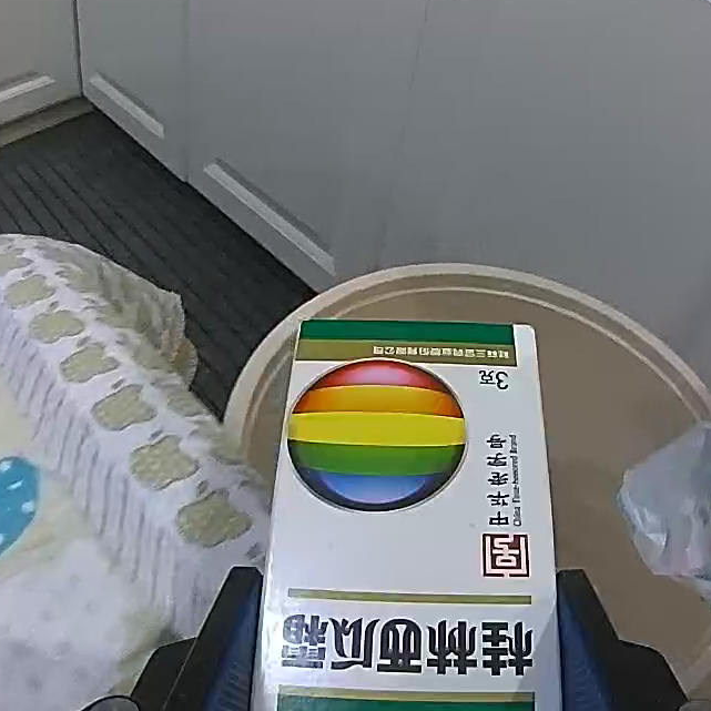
Q1. Turning the camera which way, left or right, would succeed in moving the cream round trash bin at (622, 393) toward the centre of the frame?
A) right
B) left
A1. A

Q2. Which side edge of the image, left or right, would the cream round trash bin at (622, 393) reach first if pushed sideways along the shortest route out?
A) right
B) left
A2. A

